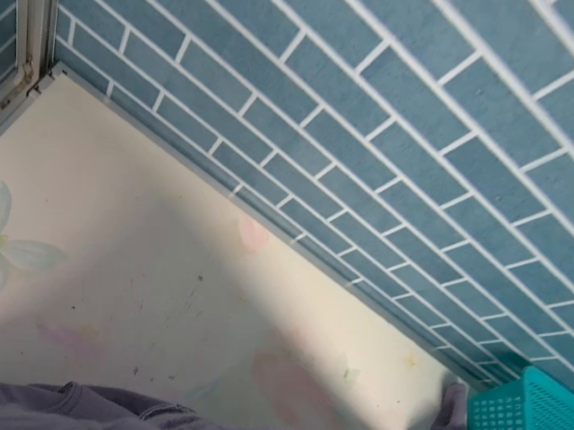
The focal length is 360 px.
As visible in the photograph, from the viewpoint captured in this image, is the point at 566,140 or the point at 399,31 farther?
the point at 566,140

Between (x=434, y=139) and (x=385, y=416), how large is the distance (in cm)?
38.4

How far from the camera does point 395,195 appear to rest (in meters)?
0.481

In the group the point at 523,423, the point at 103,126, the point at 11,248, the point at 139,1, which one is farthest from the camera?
the point at 523,423

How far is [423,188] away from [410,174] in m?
0.024

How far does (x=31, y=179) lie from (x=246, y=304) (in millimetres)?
297

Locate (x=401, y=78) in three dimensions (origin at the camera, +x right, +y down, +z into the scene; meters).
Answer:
(0.099, -0.115, 0.385)

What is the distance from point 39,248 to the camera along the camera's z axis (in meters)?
0.338

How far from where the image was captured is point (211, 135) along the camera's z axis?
47.2 centimetres

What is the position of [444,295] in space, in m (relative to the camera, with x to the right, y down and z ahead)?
(0.228, 0.120, 0.604)

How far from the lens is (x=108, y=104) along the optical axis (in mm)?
461

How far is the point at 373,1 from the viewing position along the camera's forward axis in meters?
0.346

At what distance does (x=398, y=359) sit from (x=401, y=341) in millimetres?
33

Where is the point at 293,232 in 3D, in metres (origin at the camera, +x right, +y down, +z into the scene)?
(0.004, 0.029, 0.571)

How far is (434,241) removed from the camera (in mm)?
523

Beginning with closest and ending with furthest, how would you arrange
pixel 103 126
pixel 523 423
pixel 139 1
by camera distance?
pixel 139 1 < pixel 103 126 < pixel 523 423

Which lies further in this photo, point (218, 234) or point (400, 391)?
point (400, 391)

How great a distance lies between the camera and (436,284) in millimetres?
584

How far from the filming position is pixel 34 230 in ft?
1.120

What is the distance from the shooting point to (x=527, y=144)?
0.407 meters

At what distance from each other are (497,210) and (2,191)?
1.777 ft

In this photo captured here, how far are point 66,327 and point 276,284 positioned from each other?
0.286 meters

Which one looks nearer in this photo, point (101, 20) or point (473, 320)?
point (101, 20)
